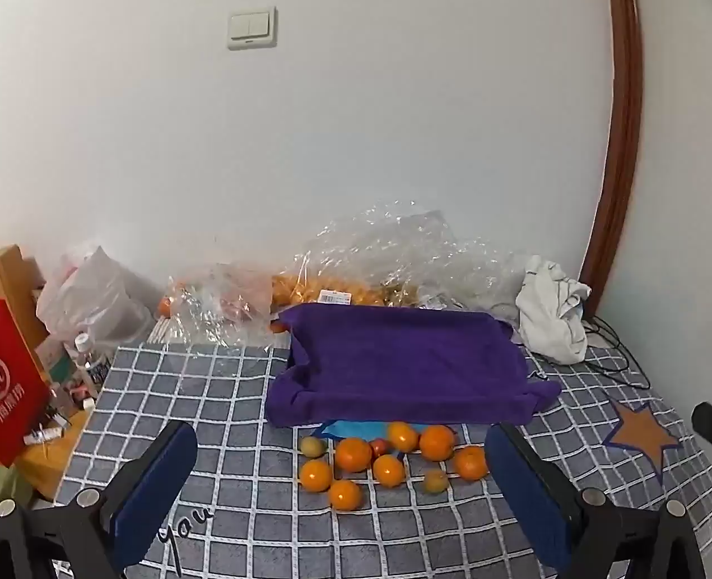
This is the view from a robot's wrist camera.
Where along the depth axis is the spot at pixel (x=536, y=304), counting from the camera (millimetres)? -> 561 mm
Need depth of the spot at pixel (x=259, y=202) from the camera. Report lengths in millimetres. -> 625 mm
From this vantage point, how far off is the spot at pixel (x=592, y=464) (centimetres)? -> 32.4 cm
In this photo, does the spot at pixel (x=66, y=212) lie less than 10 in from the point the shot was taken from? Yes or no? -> No
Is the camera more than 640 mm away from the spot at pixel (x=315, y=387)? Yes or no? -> No
